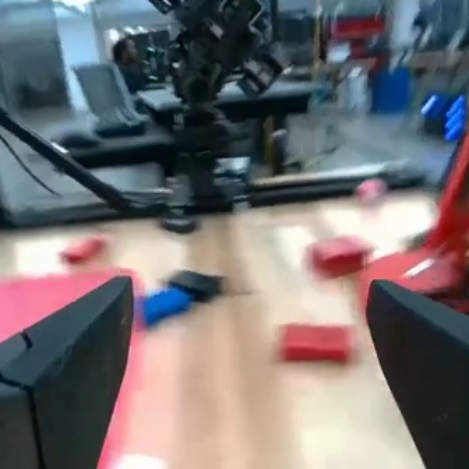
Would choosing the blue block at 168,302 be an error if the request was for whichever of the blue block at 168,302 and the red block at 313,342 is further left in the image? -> no
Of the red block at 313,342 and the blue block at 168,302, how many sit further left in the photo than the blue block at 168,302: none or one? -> none
